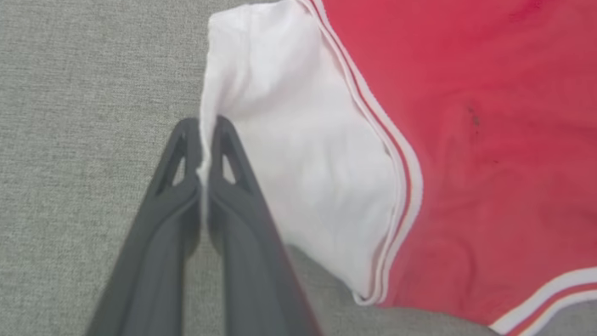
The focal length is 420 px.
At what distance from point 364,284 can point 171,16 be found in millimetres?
174

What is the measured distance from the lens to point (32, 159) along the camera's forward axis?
18.4cm

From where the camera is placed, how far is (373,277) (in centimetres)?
19.7

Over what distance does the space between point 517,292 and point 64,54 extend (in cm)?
25.8

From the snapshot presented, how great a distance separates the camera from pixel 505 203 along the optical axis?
23.1 cm

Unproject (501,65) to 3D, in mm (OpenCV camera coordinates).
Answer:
(116, -59, 256)

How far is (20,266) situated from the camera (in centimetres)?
17.2

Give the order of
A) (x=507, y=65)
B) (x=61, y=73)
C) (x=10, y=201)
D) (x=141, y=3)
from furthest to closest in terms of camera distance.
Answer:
(x=507, y=65) > (x=141, y=3) > (x=61, y=73) > (x=10, y=201)

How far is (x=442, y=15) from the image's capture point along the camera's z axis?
257 mm

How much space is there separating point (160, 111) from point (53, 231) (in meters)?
0.076

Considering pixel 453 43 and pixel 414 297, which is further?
pixel 453 43

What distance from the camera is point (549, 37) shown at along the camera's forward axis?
0.266m

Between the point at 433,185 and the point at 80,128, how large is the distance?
176 millimetres

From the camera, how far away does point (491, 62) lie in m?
0.256

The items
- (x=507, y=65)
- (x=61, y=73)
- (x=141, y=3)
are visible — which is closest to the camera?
(x=61, y=73)

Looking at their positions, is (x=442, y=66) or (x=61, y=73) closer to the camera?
(x=61, y=73)

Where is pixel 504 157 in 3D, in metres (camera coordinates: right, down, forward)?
(0.105, -0.007, 0.238)

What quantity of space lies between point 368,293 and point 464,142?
0.093 m

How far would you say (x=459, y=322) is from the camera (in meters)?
0.218

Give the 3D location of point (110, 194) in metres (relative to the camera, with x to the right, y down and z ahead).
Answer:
(-0.088, 0.013, 0.190)

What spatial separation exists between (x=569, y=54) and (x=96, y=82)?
27.4 cm

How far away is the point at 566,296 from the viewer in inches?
9.12
